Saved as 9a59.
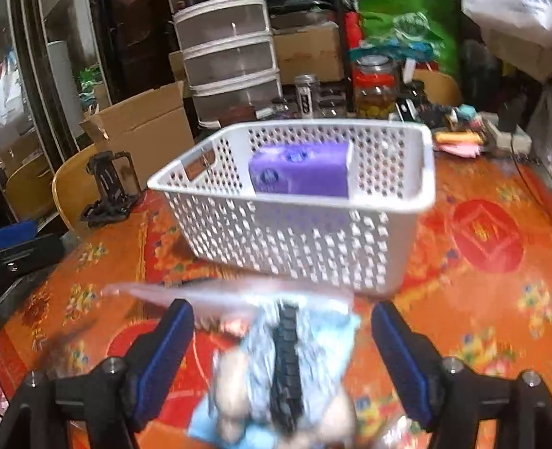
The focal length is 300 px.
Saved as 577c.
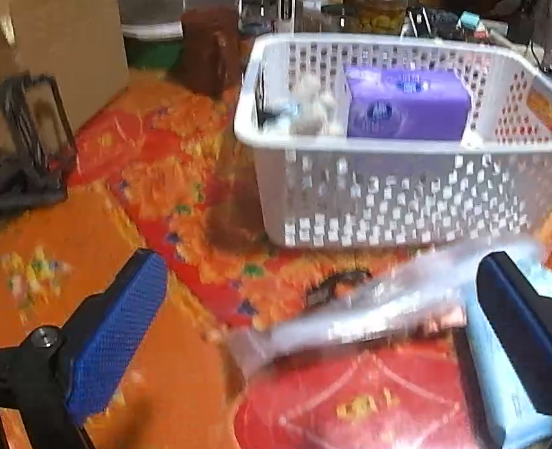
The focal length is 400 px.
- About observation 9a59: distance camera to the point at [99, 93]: 57.8 in
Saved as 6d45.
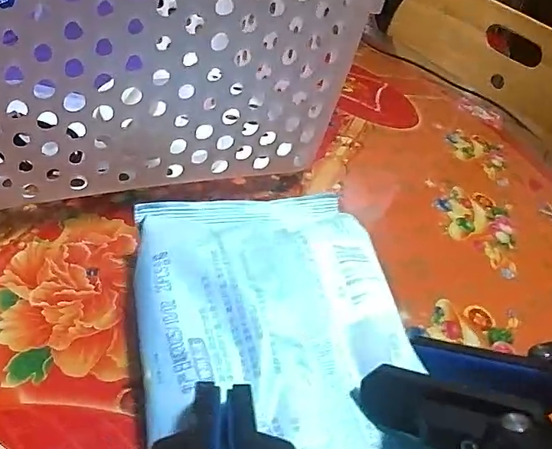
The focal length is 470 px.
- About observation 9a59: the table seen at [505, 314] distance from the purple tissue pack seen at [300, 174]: 11.1 in
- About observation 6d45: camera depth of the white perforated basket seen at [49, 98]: 6.5 in
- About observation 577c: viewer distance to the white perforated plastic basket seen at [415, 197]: 11.1 in
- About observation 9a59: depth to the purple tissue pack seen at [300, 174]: 13.6 in
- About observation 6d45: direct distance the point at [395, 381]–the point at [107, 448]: 3.7 in
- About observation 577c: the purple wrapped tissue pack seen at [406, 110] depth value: 13.1 in
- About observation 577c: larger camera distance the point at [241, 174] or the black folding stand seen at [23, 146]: the point at [241, 174]
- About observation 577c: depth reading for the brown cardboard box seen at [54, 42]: 15.1 in
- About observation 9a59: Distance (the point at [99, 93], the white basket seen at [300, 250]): 71.7 in
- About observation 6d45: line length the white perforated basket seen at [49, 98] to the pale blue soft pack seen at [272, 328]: 4.8 in
